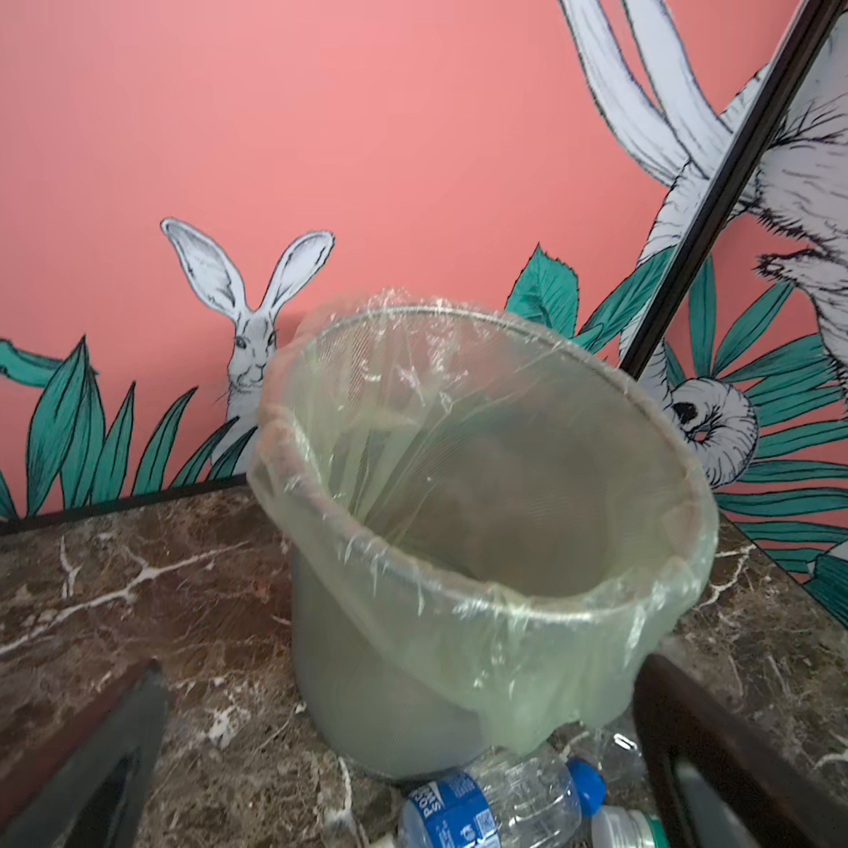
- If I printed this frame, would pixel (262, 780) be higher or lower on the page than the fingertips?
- lower
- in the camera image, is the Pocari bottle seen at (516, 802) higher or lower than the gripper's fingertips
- lower
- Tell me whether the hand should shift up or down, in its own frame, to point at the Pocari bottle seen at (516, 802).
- down
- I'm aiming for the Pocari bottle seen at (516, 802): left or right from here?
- right
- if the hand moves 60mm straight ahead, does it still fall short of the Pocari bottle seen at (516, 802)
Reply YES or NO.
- YES
